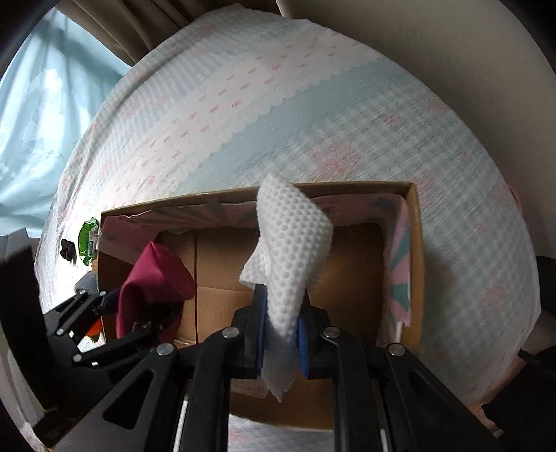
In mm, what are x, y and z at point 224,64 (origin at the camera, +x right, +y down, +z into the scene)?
(-104, -330, 297)

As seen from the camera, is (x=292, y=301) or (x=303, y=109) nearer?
(x=292, y=301)

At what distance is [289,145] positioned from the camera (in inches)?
9.60

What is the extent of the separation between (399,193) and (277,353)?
11.5 cm

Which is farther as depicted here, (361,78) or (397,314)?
(361,78)

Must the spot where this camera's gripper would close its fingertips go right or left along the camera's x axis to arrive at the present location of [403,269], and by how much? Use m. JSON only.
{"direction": "right", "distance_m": 0.080}

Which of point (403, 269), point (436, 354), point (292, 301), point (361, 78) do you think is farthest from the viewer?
point (361, 78)

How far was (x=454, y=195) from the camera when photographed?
184 millimetres

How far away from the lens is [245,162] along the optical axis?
0.26 m

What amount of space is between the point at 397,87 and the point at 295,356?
343 mm

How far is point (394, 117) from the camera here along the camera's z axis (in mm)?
214

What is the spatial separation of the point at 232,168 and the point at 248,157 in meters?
0.02

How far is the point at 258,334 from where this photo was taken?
81mm

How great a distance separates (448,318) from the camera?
169 millimetres

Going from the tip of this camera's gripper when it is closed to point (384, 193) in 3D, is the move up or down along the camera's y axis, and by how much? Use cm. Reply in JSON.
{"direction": "up", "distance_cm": 6.4}

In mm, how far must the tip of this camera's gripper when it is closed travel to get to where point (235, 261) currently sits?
122

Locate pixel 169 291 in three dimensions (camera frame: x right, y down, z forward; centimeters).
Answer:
(-7.8, 3.8, 13.4)

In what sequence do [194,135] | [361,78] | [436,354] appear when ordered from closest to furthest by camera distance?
[436,354] < [361,78] < [194,135]

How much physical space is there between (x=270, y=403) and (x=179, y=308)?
10.4 centimetres

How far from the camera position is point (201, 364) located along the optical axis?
6.0 cm

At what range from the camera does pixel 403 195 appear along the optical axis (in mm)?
116

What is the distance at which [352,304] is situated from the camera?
196mm

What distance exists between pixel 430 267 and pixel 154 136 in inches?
18.44

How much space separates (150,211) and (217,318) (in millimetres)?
145

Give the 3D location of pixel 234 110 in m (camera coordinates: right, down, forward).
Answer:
(-0.068, -0.191, 0.273)

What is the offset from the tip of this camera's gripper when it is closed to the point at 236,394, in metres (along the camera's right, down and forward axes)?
(-0.036, 0.093, 0.011)
